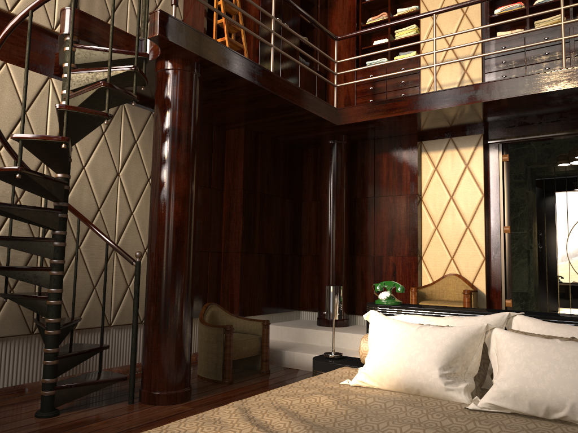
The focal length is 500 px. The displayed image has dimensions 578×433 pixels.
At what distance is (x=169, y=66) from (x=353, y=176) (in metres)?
2.59

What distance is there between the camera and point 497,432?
57.7 inches

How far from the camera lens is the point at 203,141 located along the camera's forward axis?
473 cm

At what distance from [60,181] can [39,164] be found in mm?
684

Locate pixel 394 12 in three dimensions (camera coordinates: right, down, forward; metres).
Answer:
(1.19, -2.29, 5.61)

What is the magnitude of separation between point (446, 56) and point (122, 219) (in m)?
3.46

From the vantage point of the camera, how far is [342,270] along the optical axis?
16.3 ft

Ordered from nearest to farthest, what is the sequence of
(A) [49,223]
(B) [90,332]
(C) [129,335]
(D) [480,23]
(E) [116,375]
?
(A) [49,223] → (E) [116,375] → (B) [90,332] → (C) [129,335] → (D) [480,23]

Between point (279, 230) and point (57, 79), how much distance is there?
2546mm

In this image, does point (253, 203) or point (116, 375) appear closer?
point (116, 375)

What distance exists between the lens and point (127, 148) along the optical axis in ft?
13.2

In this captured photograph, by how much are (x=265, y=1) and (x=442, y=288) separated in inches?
127

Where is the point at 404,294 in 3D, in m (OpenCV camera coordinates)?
(1.13, 0.76, 4.89)

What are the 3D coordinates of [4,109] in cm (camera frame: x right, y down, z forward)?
(-183, -69, 322)

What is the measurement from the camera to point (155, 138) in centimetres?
328

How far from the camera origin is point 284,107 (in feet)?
13.9

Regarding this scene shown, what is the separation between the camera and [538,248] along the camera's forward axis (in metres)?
6.09

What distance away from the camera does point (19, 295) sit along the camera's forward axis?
296 centimetres

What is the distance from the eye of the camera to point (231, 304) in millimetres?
4745

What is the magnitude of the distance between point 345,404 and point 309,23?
4858mm

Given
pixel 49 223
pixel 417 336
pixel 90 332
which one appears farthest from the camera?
pixel 90 332

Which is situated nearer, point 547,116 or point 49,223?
point 49,223

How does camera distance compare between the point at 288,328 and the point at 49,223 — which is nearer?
the point at 49,223
